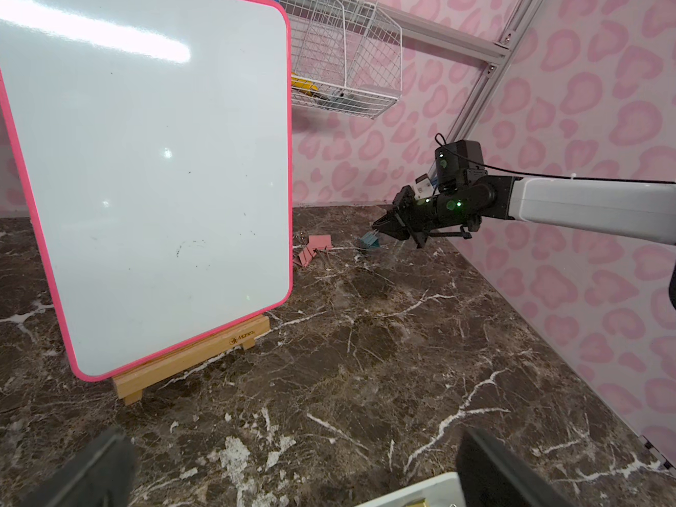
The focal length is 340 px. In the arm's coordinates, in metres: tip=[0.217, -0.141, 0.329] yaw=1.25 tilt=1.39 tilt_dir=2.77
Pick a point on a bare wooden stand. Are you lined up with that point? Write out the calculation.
Bare wooden stand: pixel (182, 359)
Going straight down, the gripper lands: below the image
Gap right in the image ≈ -0.067 m
Gap up in the image ≈ 0.192 m
Image right, in the arm's axes = (cos(yaw), sin(yaw)) = (cos(1.25), sin(1.25)) = (0.315, 0.949)
Image up, in the arm's axes = (-sin(yaw), cos(yaw)) = (-0.949, 0.315)
Move = gap right × image right + gap up × image up = -0.067 × (0.315, 0.949) + 0.192 × (-0.949, 0.315) = (-0.203, -0.003) m
New position = tip + move = (0.217, -0.141) + (-0.203, -0.003) = (0.014, -0.144) m
Length of the move = √((-0.203)² + (-0.003)²) = 0.203 m
Lined up (within 0.02 m)? 0.203 ≥ 0.02, so no
